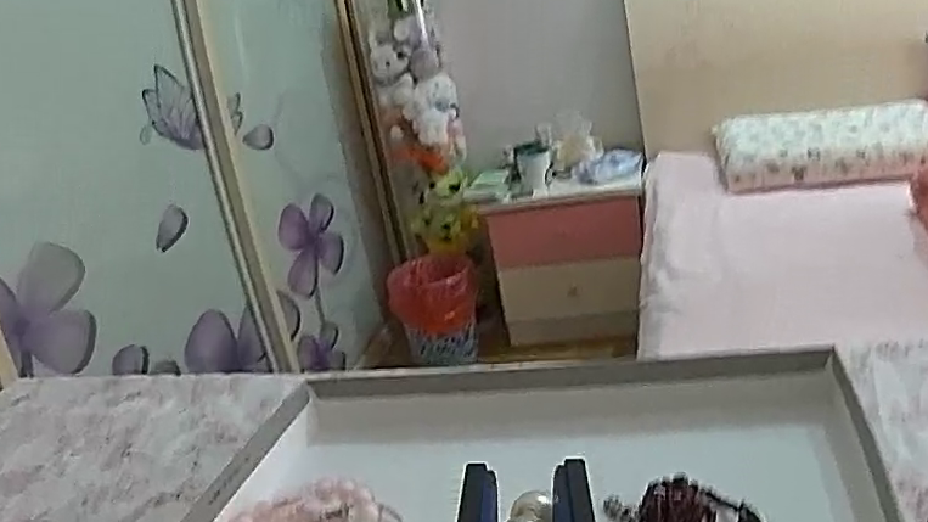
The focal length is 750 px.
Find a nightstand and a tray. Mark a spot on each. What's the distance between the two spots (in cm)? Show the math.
Nightstand: at (563, 246), depth ≈ 217.0 cm
Tray: at (766, 427), depth ≈ 39.9 cm
Offset in the image plane ≈ 22.0 cm
Depth offset = 217.0 - 39.9 = 177.1 cm
Distance = sqrt(offset in the image plane^2 + depth offset^2) = sqrt(22.0^2 + 177.1^2) = 178.5 cm
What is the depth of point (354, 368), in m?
2.26
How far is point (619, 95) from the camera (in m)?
2.32
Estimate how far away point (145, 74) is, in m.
1.42
